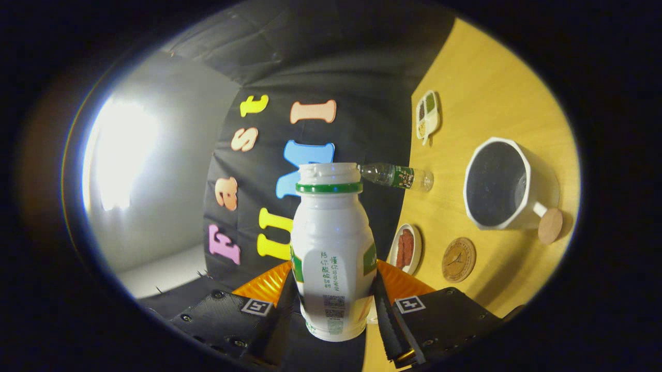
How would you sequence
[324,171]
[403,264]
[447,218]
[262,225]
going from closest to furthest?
[324,171]
[447,218]
[403,264]
[262,225]

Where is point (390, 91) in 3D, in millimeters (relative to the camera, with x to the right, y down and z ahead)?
(279, -597, 690)

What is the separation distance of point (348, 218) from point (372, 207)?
72.5cm

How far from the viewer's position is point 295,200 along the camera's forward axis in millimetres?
869

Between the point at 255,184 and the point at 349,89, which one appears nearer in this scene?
the point at 349,89

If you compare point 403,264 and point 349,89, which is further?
point 349,89

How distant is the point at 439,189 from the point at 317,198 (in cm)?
35.9

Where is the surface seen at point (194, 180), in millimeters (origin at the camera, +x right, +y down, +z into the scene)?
(-1334, -131, 1184)

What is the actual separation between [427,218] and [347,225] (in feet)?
1.222

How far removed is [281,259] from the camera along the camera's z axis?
86.9 centimetres

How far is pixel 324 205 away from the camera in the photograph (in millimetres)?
86

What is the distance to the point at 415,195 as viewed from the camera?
0.537 meters

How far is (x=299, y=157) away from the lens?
0.852 m

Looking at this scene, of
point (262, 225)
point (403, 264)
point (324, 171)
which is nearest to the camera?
point (324, 171)

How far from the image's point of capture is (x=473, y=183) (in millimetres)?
99

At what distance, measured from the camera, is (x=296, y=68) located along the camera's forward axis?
2.252 feet

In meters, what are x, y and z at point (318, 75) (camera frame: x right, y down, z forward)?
(-0.097, -0.740, 0.718)

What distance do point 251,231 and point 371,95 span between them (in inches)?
44.11

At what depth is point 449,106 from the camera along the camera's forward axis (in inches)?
11.54

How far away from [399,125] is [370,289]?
0.836 m

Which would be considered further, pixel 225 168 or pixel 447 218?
pixel 225 168

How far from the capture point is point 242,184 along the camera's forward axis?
0.938 metres

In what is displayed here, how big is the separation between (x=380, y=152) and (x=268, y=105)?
75.0 cm
